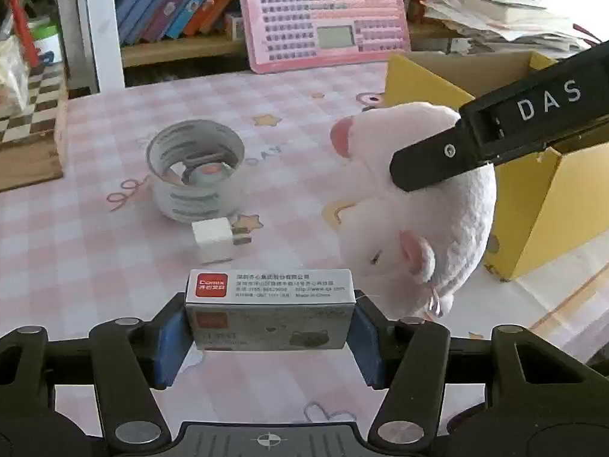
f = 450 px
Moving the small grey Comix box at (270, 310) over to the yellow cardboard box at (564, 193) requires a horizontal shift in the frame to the right.
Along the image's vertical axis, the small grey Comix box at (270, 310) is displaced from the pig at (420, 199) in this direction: down.
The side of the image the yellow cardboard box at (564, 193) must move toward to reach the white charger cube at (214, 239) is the left.
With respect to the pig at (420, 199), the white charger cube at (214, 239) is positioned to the left in the frame.
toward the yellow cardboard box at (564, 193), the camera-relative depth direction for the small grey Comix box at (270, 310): farther
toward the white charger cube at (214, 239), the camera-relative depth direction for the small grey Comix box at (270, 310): farther
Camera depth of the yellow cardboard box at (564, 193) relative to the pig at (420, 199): farther.
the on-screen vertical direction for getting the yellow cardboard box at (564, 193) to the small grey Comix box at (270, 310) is down
